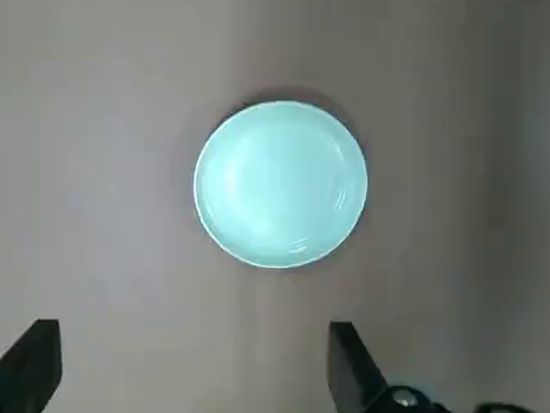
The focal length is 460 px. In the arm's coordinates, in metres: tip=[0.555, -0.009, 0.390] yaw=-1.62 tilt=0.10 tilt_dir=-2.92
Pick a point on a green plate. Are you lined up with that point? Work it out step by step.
Green plate: at (281, 170)
Spot straight below the gripper: (211, 151)
Error right in the image ≈ 0.082 m
Error up in the image ≈ -0.025 m
Image right, in the arm's axes = (cos(yaw), sin(yaw)) = (cos(-1.62), sin(-1.62)) = (-0.049, -0.999)
Image up, in the arm's axes = (-sin(yaw), cos(yaw)) = (0.999, -0.049)
Move = error right × image right + error up × image up = 0.082 × (-0.049, -0.999) + (-0.025) × (0.999, -0.049) = (-0.029, -0.081) m
Goal = tip + move = (0.555, -0.009) + (-0.029, -0.081) = (0.526, -0.090) m
Length of the move = √((-0.029)² + (-0.081)²) = 0.086 m
Lined up (within 0.02 m)? 0.086 ≥ 0.02, so no
